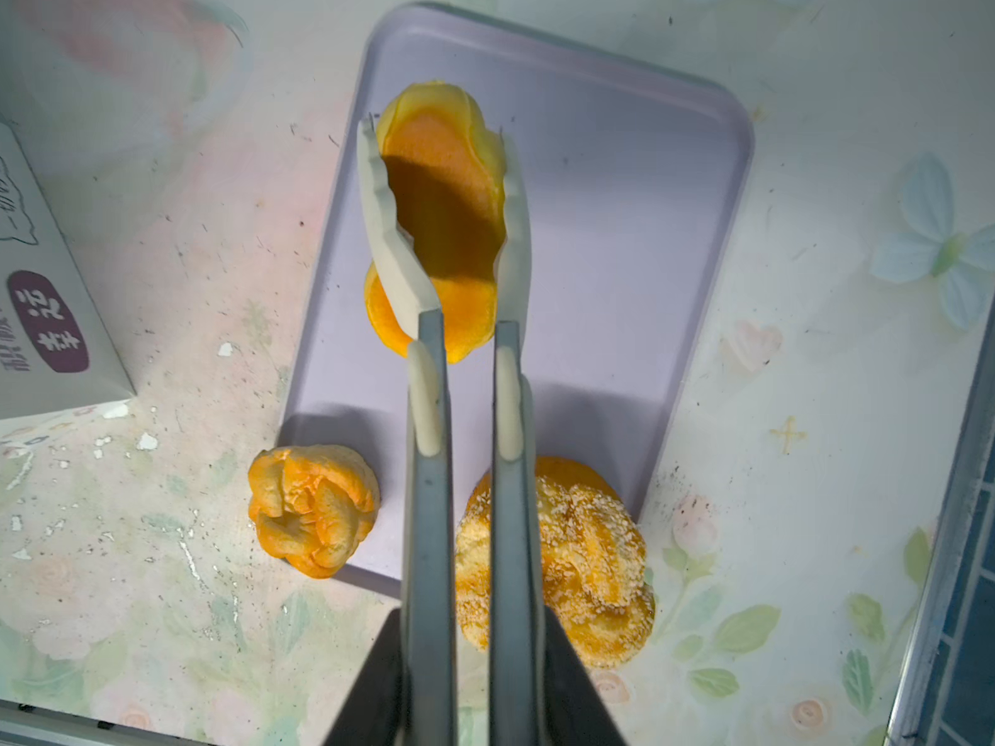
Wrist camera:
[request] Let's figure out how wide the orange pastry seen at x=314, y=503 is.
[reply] 8.8 centimeters
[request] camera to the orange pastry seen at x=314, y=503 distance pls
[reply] 28.5 centimeters
